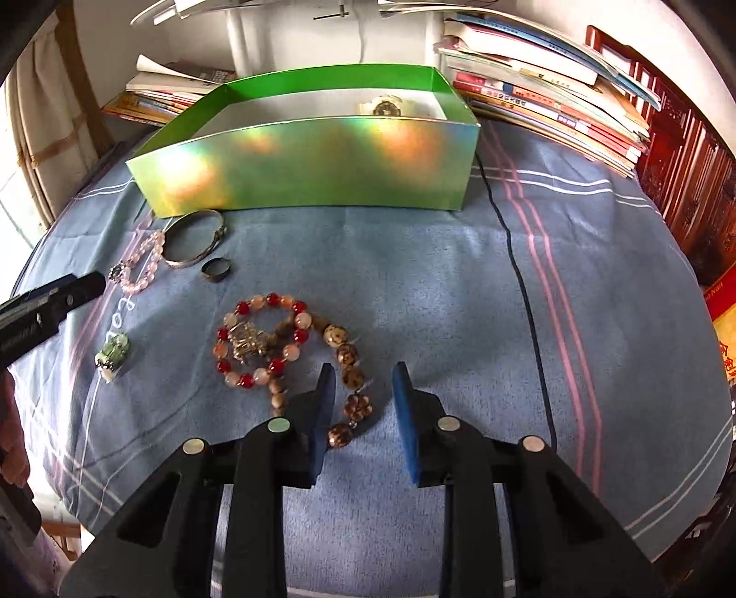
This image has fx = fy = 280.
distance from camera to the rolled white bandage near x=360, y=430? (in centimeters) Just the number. not found
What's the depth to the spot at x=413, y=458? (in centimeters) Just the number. 6.9
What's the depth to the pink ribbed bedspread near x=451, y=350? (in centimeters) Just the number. can't see any pink ribbed bedspread
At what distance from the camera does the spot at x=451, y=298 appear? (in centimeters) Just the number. 15.9
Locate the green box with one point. x=316, y=160
